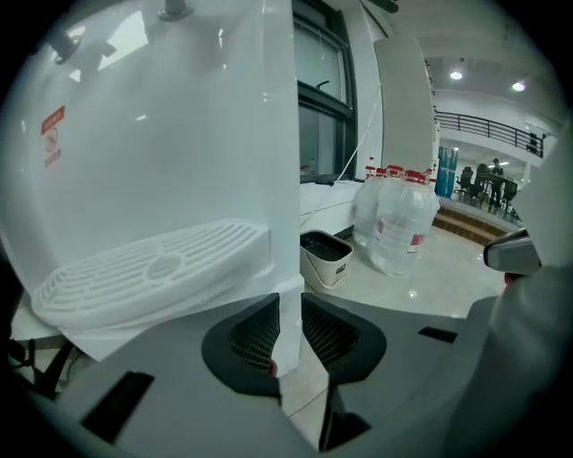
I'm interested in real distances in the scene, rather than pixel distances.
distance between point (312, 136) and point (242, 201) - 1.32 meters.
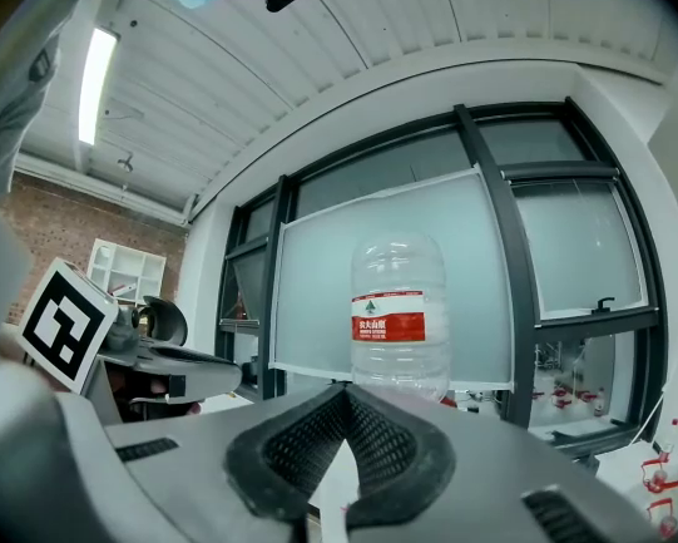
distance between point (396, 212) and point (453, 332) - 0.77 meters.
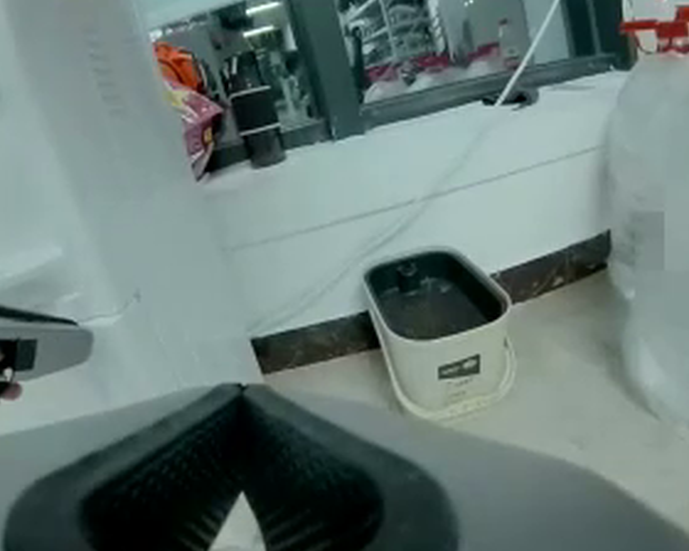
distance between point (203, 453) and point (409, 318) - 0.56 meters.
